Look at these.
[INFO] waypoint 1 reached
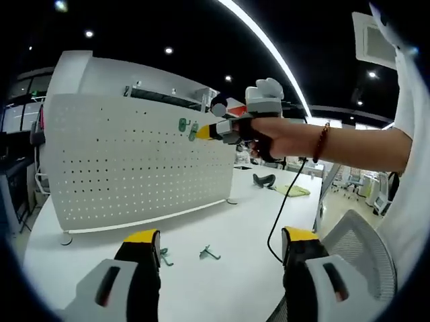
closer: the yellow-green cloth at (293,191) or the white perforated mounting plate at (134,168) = the white perforated mounting plate
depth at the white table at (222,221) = 47.2cm
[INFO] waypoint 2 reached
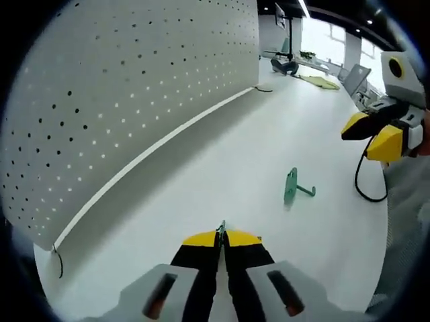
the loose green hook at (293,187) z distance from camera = 13.8cm
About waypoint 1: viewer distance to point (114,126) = 28.1cm
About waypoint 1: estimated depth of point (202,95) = 292.3cm
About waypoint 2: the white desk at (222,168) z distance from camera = 18.7cm
